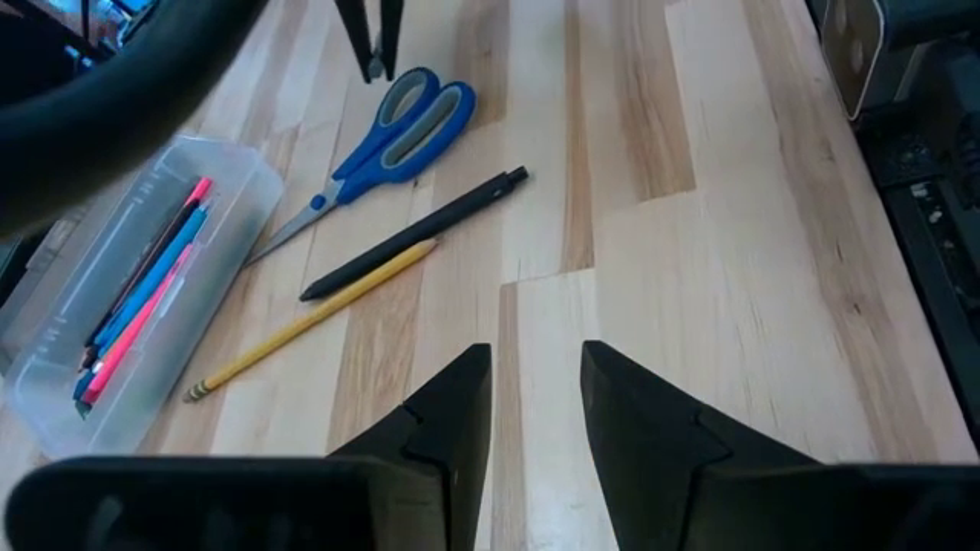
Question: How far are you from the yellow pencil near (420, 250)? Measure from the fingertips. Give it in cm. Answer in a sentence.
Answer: Distance from the claw tips to the yellow pencil is estimated at 15.3 centimeters.

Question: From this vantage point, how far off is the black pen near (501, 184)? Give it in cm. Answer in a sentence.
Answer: From where the picture was taken, the black pen near (501, 184) is about 24.2 centimeters away.

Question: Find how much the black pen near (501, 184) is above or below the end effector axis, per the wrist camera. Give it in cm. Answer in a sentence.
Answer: The up/down move of the end effector in its own frame that lines it up with the black pen near (501, 184) is 1.7 centimeters up.

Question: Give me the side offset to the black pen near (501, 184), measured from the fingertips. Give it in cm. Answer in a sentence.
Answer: The left/right gap between the gripper fingers and the black pen near (501, 184) measures 0.7 centimeters to the left.

